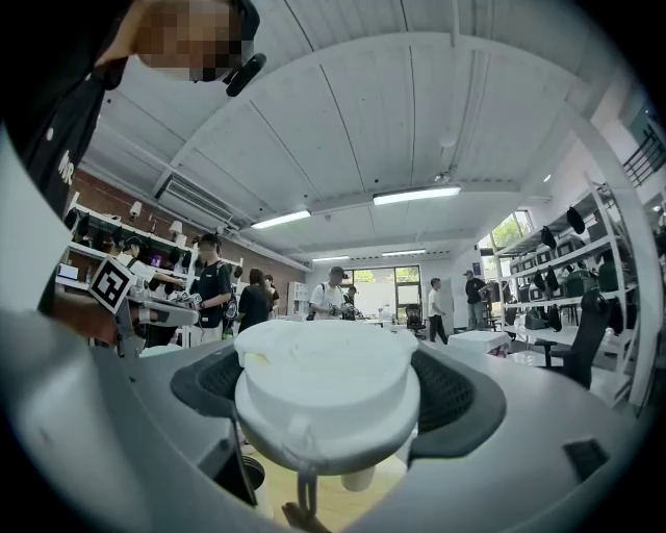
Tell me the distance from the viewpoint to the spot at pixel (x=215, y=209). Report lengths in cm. The spot at pixel (x=215, y=209) sits about 247.2 cm away.
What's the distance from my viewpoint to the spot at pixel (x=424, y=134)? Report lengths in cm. Estimated at 132.1 cm.
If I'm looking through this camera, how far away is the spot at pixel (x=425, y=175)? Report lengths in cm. Maybe 192.1 cm.
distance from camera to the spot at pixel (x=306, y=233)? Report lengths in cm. It's about 394.3 cm away.
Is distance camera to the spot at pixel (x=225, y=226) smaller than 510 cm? yes
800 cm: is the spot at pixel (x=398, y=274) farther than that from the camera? no
